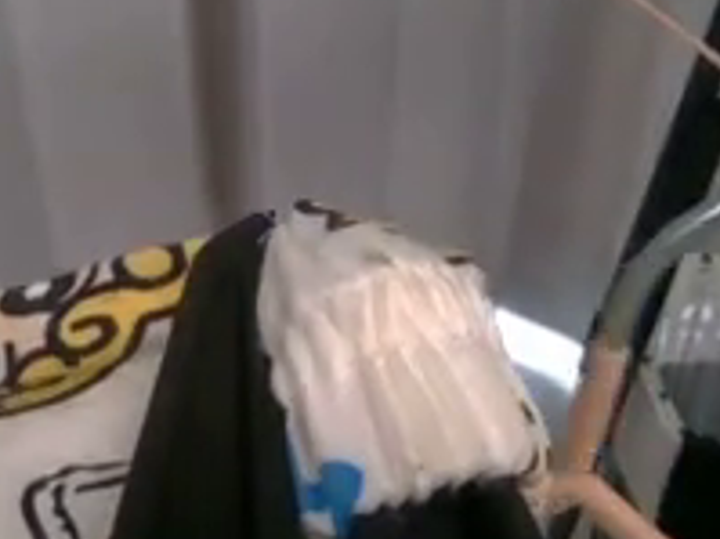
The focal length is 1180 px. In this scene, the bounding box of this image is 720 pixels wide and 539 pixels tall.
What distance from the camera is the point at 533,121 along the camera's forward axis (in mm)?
1277

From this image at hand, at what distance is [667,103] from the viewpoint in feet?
4.352

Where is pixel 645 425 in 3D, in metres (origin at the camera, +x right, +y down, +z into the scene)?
(0.233, 0.131, 1.029)

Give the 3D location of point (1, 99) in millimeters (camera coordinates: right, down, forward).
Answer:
(-317, -150, 1004)

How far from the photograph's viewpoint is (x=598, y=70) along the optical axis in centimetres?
128.1

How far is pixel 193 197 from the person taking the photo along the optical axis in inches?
46.76

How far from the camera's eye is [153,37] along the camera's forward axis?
103.4cm

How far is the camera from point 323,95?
3.792 feet

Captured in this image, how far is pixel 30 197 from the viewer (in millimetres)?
1088

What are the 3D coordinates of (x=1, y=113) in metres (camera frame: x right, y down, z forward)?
(-0.319, -0.139, 1.013)

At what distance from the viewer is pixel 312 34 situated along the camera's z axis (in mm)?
1099

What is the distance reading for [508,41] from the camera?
1.179 meters
